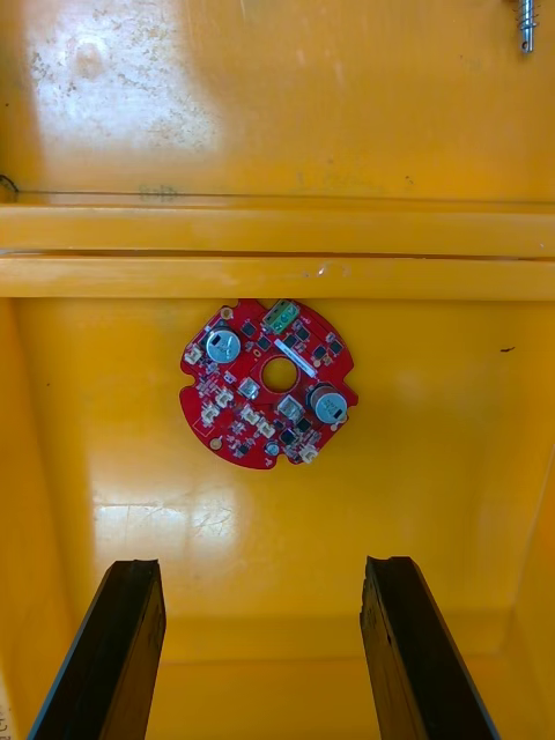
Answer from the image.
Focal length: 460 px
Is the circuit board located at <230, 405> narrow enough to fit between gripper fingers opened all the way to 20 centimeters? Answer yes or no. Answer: yes
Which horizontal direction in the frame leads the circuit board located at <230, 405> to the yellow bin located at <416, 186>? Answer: right
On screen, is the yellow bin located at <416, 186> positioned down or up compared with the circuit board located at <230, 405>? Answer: up
